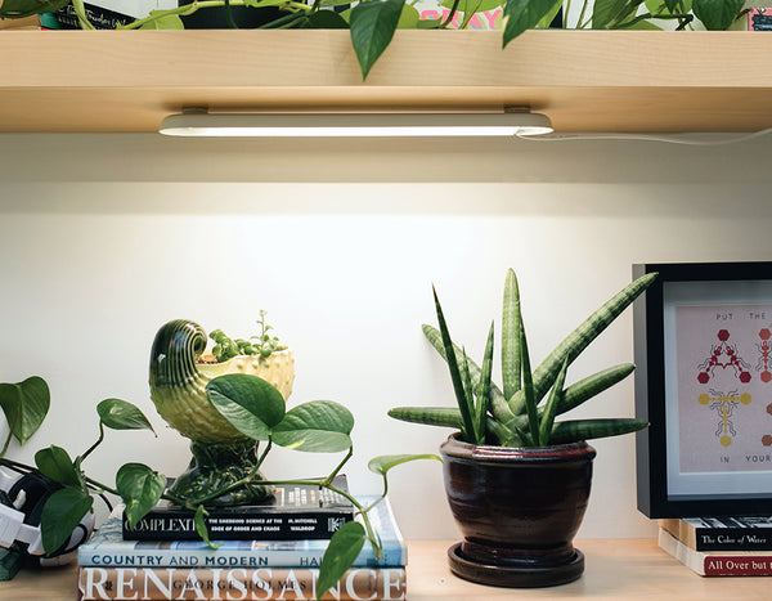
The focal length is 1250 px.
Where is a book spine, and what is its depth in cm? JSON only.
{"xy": [232, 557], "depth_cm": 119.6}
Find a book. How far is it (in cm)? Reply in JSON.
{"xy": [237, 550], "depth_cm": 119.9}
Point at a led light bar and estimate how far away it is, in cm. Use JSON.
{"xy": [355, 124], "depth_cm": 129.2}
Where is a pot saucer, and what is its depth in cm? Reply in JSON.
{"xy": [515, 573], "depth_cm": 124.0}
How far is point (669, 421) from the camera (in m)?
1.384
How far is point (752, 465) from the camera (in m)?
1.390
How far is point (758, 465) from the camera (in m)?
1.391
